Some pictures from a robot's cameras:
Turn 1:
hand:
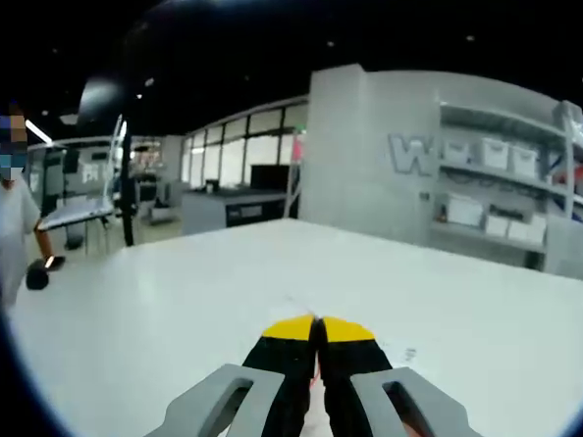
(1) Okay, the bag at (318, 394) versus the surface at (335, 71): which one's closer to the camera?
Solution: the bag at (318, 394)
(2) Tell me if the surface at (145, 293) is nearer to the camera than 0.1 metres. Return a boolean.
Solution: false
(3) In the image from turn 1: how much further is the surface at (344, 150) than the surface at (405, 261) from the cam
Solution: about 1.910 metres
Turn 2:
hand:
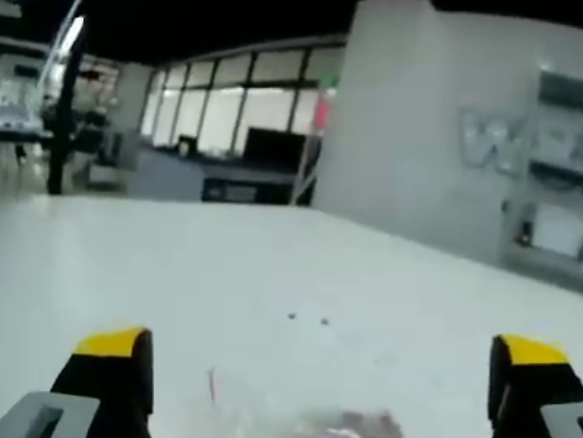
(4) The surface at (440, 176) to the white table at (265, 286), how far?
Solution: about 2.123 metres
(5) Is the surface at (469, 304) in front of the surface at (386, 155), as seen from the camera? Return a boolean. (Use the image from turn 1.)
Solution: true
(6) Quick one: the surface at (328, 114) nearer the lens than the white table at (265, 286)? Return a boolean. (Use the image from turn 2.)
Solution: false
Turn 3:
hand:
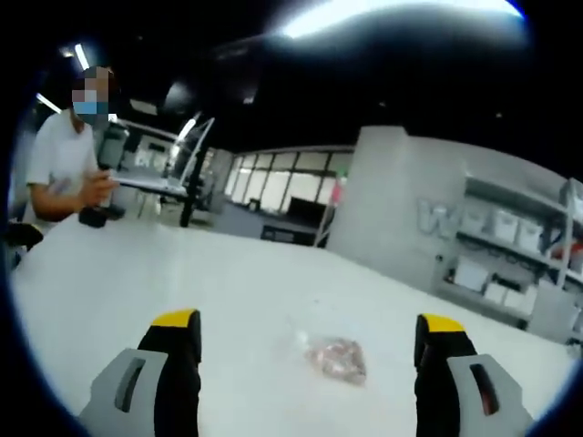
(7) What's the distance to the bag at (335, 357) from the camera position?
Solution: about 0.216 metres
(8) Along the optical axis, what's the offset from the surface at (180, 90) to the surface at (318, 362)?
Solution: about -0.350 metres
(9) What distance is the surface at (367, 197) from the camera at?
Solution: about 2.653 metres
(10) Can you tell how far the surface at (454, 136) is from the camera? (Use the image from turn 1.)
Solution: about 1.601 metres
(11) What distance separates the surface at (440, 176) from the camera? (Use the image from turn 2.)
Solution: about 2.118 metres
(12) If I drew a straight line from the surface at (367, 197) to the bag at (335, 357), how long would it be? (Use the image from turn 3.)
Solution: about 2.658 metres
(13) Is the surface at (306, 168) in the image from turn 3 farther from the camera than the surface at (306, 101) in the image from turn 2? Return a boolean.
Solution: true
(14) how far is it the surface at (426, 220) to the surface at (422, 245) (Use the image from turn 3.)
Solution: about 0.324 metres
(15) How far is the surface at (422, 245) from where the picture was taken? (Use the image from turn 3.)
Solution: about 2.139 metres
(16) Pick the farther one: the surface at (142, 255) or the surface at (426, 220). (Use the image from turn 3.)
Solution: the surface at (426, 220)
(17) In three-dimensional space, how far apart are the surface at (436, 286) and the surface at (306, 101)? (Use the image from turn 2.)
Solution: about 3.563 metres
